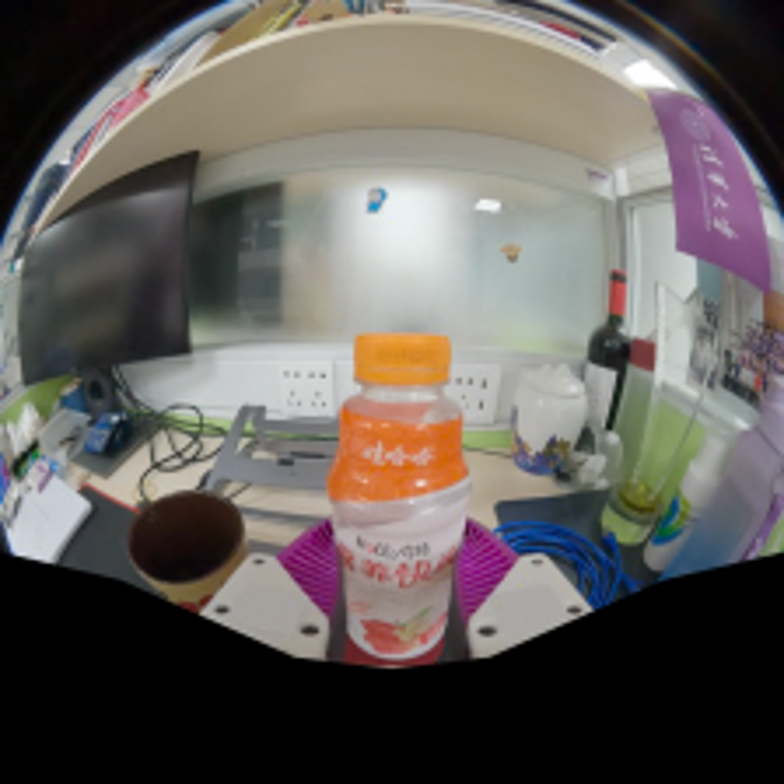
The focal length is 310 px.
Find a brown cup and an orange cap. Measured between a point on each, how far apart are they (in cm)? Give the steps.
Brown cup: at (183, 544), depth ≈ 17.3 cm
Orange cap: at (404, 358), depth ≈ 9.4 cm
Gap across the image ≈ 21.4 cm
Depth gap = 17.3 - 9.4 = 7.9 cm
Distance = √(gap across the image² + depth gap²) = √(21.4² + 7.9²) = 22.8 cm
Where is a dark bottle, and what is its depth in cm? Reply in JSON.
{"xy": [607, 369], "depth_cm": 34.0}
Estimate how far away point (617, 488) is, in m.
0.281
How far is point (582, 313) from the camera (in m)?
0.411
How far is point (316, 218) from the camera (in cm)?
37.9
